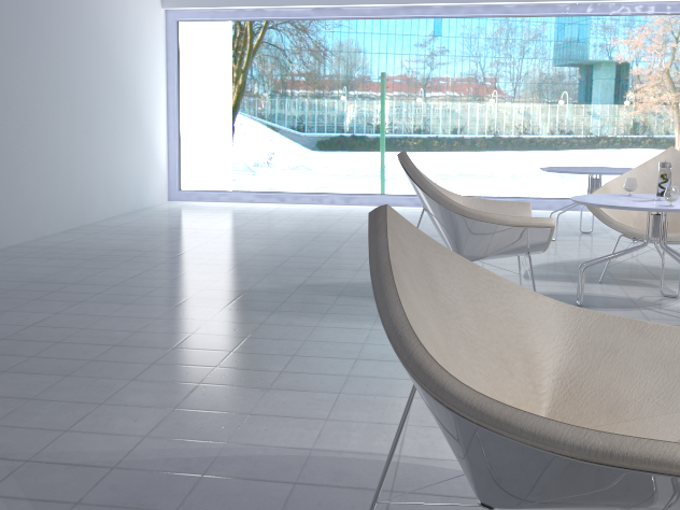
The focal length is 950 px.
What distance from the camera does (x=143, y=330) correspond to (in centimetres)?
414

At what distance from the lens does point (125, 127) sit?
890cm

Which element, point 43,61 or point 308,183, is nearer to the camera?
point 43,61

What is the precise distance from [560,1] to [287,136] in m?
3.71

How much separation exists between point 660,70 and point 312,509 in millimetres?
9758

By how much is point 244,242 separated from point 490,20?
5.41 m

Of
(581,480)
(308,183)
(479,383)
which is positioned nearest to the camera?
(581,480)

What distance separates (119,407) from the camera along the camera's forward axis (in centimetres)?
306

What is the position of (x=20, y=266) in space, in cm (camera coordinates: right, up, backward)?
(-198, -7, -581)

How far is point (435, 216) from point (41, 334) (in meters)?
1.98

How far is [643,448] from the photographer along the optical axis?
1.44 meters

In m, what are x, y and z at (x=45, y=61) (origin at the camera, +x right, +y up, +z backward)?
(-2.24, 1.47, -7.18)

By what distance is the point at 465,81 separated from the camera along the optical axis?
11.3 metres

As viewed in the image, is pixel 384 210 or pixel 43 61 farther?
pixel 43 61

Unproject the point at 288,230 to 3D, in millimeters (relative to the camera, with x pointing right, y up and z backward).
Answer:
(-419, 196, -7775)

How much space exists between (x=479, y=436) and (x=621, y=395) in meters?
0.68

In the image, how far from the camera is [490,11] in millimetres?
9529

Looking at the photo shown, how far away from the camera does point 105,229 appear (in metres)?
7.69

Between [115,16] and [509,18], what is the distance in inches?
186

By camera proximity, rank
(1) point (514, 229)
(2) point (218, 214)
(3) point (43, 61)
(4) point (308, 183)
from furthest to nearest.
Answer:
1. (4) point (308, 183)
2. (2) point (218, 214)
3. (3) point (43, 61)
4. (1) point (514, 229)

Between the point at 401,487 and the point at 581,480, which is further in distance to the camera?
the point at 401,487

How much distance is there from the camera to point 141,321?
4.33m

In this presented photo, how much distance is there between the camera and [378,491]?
2.12 meters
